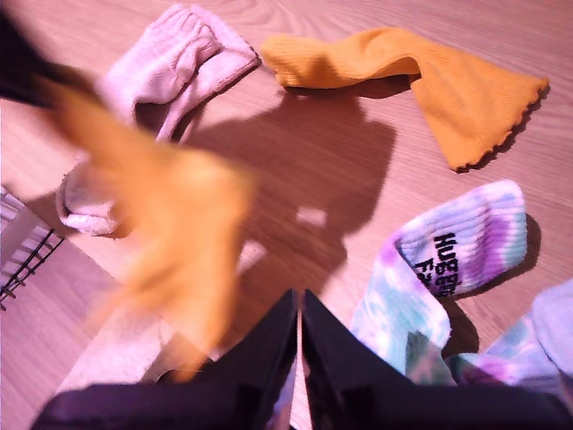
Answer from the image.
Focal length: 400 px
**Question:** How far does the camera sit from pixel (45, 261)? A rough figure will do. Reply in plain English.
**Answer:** Roughly 1305 millimetres from the viewpoint.

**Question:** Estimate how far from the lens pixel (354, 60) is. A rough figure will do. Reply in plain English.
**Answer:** About 331 millimetres.

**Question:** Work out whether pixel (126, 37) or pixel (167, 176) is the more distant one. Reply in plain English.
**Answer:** That would be pixel (126, 37).

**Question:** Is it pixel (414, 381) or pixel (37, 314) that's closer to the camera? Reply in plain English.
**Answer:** That would be pixel (414, 381).

